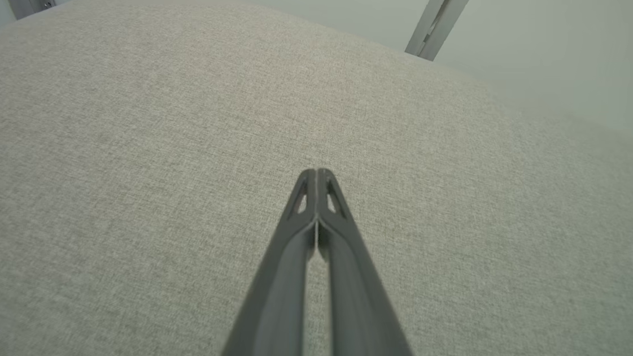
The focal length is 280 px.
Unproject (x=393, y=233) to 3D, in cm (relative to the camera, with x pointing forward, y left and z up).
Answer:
(18.0, -5.0, -3.5)

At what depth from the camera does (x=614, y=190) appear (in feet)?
0.899

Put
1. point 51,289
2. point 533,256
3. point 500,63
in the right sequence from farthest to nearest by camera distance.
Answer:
point 500,63 → point 533,256 → point 51,289

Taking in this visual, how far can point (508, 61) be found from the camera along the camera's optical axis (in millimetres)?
659

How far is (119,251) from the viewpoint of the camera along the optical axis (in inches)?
5.38

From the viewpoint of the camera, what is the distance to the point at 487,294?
0.562 ft

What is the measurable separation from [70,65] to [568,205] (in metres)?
0.432

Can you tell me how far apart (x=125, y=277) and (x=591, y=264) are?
1.003ft

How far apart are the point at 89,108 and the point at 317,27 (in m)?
0.301

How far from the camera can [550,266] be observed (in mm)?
194

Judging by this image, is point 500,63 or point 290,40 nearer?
point 290,40

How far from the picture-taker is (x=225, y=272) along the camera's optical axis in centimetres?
14.5

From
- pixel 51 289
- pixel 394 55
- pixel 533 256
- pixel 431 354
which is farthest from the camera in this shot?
pixel 394 55

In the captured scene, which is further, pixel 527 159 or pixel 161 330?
pixel 527 159

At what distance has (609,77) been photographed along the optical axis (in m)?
0.642

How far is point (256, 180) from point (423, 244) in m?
0.115

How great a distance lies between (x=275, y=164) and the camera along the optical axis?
189 millimetres

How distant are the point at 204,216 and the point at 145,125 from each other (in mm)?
83

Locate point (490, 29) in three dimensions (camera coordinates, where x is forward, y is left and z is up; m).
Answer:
(0.615, -0.403, 0.344)

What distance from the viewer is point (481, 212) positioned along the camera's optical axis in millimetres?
208

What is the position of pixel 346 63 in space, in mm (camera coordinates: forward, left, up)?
(306, -35, 130)

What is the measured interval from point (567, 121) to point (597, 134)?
4.3 cm

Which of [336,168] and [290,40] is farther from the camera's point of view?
[290,40]
